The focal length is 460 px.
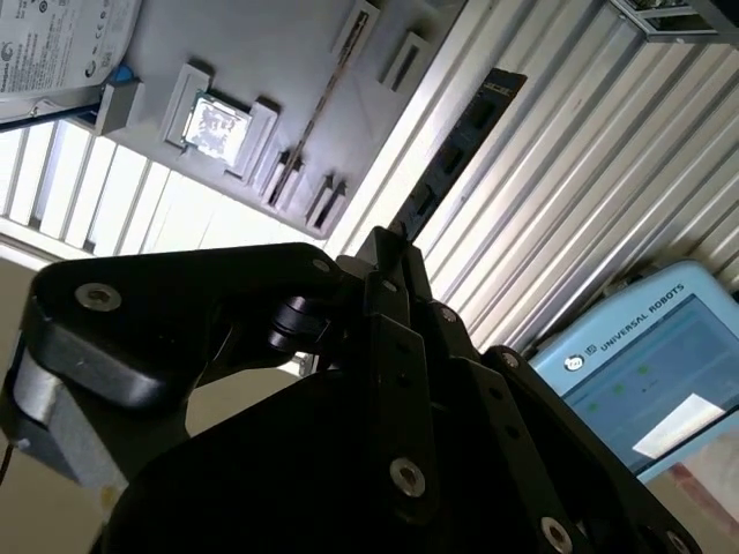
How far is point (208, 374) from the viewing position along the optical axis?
0.090 metres

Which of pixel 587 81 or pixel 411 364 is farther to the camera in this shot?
pixel 587 81

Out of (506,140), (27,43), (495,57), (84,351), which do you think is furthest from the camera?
(506,140)

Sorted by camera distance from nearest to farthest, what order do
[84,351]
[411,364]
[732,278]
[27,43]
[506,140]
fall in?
1. [84,351]
2. [411,364]
3. [27,43]
4. [506,140]
5. [732,278]

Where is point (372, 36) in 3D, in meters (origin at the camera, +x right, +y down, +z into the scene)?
(0.003, -0.153, 0.289)

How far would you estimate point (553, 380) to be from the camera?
392 millimetres

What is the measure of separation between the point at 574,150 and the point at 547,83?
5.4cm

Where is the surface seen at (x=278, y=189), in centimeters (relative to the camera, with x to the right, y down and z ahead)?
(-6.1, -5.8, 31.0)

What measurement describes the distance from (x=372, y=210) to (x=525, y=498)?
29.5cm

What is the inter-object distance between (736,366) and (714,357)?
0.029 metres

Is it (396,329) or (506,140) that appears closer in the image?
(396,329)

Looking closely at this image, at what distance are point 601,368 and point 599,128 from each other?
0.199m

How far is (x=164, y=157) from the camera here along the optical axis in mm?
316

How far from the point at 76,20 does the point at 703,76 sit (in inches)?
15.19

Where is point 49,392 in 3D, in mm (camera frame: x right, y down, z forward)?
(-49, 18, 70)

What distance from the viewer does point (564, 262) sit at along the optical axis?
0.379 meters

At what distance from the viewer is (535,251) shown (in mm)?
373

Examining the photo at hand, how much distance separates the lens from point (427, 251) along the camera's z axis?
369 millimetres

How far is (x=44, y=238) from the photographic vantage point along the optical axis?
1.137 ft

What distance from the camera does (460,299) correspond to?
1.284 ft

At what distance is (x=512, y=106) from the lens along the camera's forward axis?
0.318 m

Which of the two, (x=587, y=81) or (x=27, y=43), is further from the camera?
(x=587, y=81)

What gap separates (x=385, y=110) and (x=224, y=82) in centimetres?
10.7
